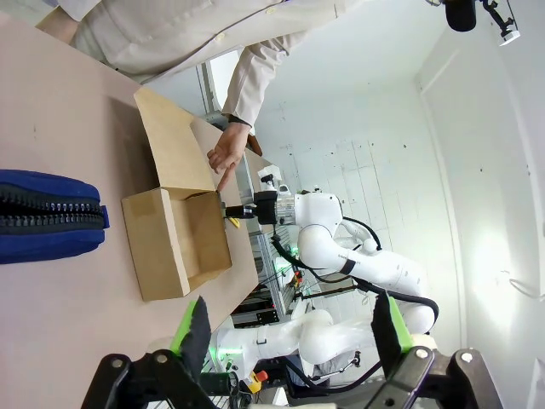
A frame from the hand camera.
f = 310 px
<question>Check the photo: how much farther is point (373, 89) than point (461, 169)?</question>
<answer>0.6 metres</answer>
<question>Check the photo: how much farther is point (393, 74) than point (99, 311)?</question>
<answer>2.6 metres</answer>
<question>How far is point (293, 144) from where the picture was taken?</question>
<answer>3.4 metres</answer>
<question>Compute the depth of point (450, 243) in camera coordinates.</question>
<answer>3.2 metres</answer>
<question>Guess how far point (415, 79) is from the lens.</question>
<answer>3.1 metres</answer>
